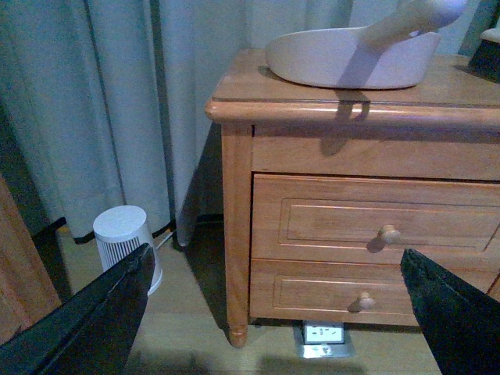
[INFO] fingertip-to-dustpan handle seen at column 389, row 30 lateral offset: Right by 12.8 cm.
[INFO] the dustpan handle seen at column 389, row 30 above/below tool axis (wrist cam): Up by 5.5 cm.
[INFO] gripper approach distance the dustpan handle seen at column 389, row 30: 26.2 cm.
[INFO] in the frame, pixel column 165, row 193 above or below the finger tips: Above.
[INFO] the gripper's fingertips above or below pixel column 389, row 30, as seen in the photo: Below.
